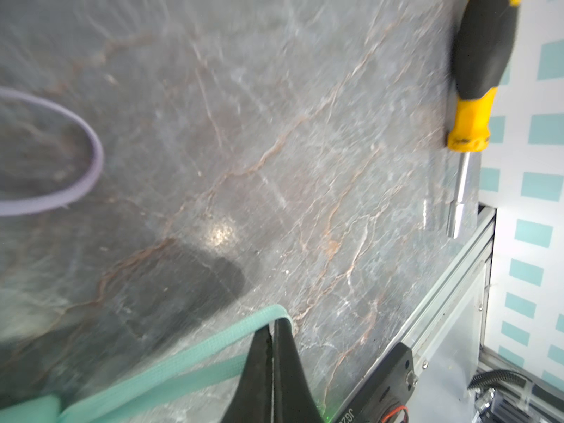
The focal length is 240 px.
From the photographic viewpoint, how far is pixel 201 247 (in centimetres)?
9.9

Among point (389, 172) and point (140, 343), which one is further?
point (389, 172)

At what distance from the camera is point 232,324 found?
0.116 meters

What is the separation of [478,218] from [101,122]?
1.244 feet

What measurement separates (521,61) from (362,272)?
24.5 centimetres

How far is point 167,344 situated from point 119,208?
5.8cm

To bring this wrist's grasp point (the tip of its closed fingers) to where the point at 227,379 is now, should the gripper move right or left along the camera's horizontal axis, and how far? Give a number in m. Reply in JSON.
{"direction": "left", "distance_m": 0.024}

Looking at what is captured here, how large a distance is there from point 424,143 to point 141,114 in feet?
0.629

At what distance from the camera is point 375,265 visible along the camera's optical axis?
0.181m

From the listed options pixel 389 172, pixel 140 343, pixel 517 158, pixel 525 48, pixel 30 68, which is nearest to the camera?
pixel 30 68

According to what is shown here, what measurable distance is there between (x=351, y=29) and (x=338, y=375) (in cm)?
21.2

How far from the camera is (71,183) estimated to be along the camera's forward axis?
70 mm

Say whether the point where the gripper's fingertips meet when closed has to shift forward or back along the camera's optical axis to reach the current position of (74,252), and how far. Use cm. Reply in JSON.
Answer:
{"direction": "back", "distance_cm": 2.3}

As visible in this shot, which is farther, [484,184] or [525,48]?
[484,184]

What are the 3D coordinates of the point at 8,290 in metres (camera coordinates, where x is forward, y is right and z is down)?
(0.067, -0.081, 0.022)

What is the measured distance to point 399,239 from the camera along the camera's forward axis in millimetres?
194

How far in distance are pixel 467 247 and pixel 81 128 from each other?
1.178 ft

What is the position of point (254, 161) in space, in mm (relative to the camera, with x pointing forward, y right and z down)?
(105, -13, -21)

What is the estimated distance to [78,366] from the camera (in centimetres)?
8.1

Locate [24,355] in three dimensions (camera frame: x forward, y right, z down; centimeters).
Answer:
(7.2, -8.2, 4.2)

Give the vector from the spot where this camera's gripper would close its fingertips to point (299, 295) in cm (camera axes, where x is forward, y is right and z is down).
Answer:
(4.4, 1.4, -0.3)

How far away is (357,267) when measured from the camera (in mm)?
168

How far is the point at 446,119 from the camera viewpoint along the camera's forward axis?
0.199m

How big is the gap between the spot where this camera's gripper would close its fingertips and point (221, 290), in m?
0.031

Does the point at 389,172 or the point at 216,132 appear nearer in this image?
the point at 216,132

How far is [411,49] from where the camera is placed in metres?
0.153

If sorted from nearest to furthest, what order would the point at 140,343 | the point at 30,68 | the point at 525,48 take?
the point at 30,68 → the point at 140,343 → the point at 525,48
